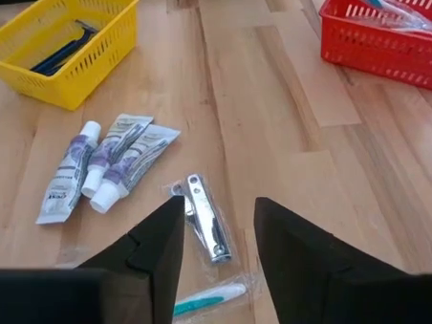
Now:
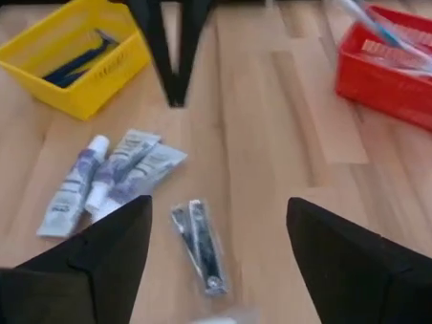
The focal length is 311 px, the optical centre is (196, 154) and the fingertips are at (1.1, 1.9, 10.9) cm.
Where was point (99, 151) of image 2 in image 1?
[92, 136]
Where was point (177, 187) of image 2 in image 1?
[173, 163]
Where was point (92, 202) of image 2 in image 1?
[88, 185]
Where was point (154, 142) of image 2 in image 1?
[146, 124]
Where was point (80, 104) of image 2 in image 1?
[68, 93]
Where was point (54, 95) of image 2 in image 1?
[40, 85]
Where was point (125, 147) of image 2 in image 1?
[117, 130]
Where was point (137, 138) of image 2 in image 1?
[128, 120]
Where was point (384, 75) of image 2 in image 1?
[368, 35]
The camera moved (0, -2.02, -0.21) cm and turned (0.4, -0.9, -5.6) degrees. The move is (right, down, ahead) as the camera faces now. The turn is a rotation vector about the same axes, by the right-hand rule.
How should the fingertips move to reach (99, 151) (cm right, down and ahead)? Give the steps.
Match in image 1: (92, 136)
Lens distortion: small
Corrected for the turn = (92, 136) rotated by (-0.4, 0.9, 5.6) degrees = (100, 128)
Shift in y = 128 - 151 = -23 px
Pixels from centre = 128 - 154 = -26 px
Depth = (focal length × move down - pixels from centre × move ahead) / shift = (311 × (-2.02) - (-26) × (-0.21)) / (-23) = (-628.22 - 5.46) / (-23) = -633.68 / (-23) = 27.6 cm
Right of the camera = (x - centre x) × depth / focal length = (99 - 196) × 27.6 / 311 = -8.6 cm
Down from the camera = (y - centre y) × depth / focal length = (151 - 154) × 27.6 / 311 = -0.3 cm
From the fingertips = (right, down, depth) - fingertips = (-8.6, -0.3, 27.6) - (1.1, 1.9, 10.9) = (-9.7, -2.2, 16.7) cm
Between the fingers? no
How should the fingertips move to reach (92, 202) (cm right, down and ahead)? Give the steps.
Match in image 1: (88, 185)
Lens distortion: small
Corrected for the turn = (88, 185) rotated by (-0.4, 0.9, 5.6) degrees = (91, 177)
Shift in y = 177 - 202 = -25 px
Pixels from centre = 177 - 154 = 23 px
Depth = (focal length × move down - pixels from centre × move ahead) / shift = (311 × (-2.02) - 23 × (-0.21)) / (-25) = (-628.22 - (-4.83)) / (-25) = -623.39 / (-25) = 24.9 cm
Right of the camera = (x - centre x) × depth / focal length = (92 - 196) × 24.9 / 311 = -8.3 cm
Down from the camera = (y - centre y) × depth / focal length = (202 - 154) × 24.9 / 311 = 3.8 cm
From the fingertips = (right, down, depth) - fingertips = (-8.3, 3.8, 24.9) - (1.1, 1.9, 10.9) = (-9.4, 1.9, 14.0) cm
Between the fingers? no
